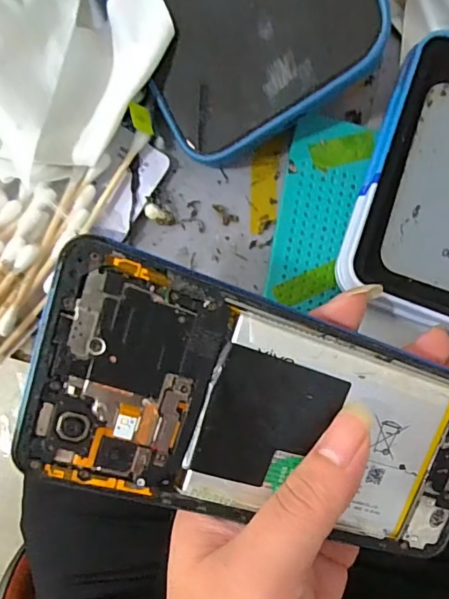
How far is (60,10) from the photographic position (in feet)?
0.61

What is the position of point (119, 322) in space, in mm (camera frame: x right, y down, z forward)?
(-29, 9, 140)

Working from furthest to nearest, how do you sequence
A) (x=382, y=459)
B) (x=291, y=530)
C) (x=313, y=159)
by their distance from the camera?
(x=313, y=159) → (x=382, y=459) → (x=291, y=530)

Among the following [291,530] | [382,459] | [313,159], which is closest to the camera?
[291,530]

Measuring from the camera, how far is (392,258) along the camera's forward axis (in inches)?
7.13

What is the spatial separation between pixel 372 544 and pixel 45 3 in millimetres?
215

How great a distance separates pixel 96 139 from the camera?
0.616 feet

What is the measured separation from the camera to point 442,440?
0.16m

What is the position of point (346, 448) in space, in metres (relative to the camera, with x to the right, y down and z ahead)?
(0.040, 0.049, 0.140)

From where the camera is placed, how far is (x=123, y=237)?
0.628ft

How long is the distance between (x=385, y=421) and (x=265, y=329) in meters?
0.06

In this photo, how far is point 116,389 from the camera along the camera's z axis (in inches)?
5.56

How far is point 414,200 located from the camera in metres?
0.18

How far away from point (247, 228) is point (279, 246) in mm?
15

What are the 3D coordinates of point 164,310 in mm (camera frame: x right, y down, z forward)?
(-17, 5, 142)

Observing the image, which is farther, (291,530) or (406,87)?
(406,87)

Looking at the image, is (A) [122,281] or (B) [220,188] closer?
(A) [122,281]

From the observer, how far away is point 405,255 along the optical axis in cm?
18.2

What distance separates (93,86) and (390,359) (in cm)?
14.7

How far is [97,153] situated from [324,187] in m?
0.08

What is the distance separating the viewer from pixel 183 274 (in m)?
0.14

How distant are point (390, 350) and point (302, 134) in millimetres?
93

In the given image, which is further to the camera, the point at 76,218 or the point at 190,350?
the point at 76,218
